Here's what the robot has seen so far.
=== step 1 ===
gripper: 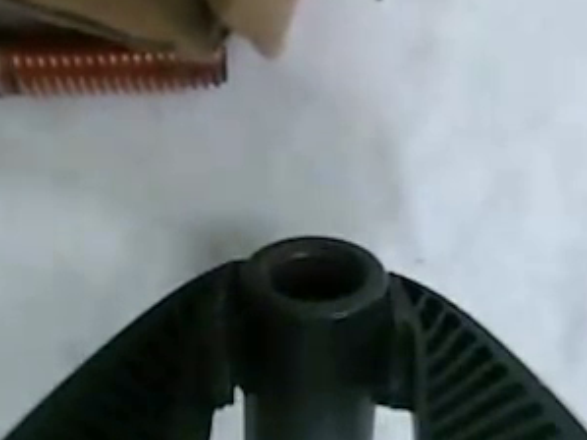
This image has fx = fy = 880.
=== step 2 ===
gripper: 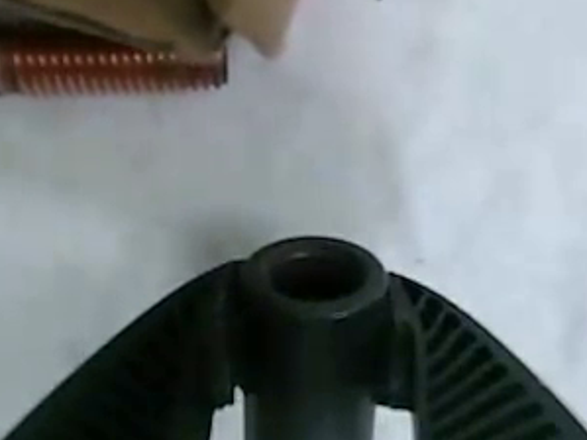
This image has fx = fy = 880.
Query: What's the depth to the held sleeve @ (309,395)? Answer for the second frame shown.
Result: The depth is 121 mm.
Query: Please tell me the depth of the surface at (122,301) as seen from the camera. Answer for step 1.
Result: 143 mm.
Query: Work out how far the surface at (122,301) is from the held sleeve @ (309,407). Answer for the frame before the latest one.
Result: Looks like 39 mm.
